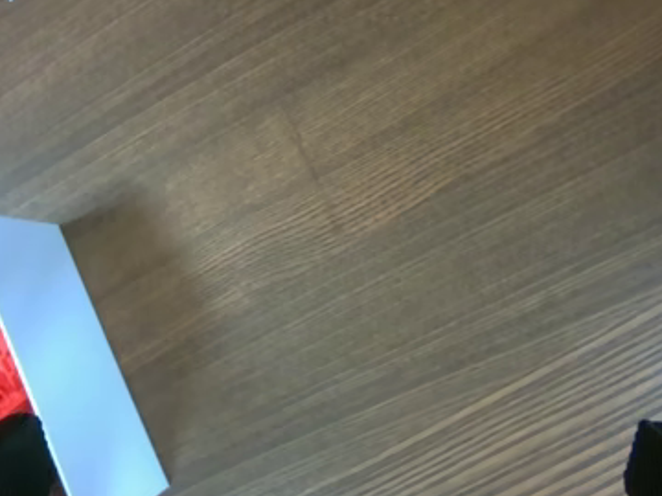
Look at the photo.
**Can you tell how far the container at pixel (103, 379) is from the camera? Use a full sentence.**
The container at pixel (103, 379) lies at roughly 0.378 m from the camera.

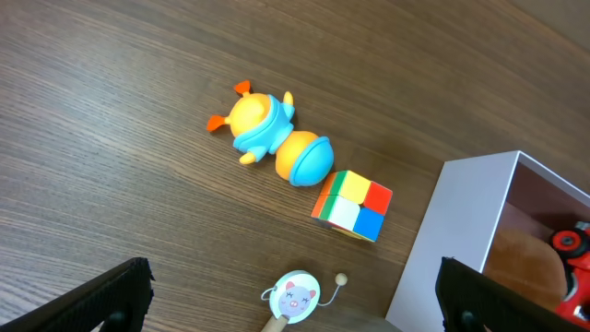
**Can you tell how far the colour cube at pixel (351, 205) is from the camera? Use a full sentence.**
The colour cube at pixel (351, 205) lies at roughly 0.264 m from the camera.

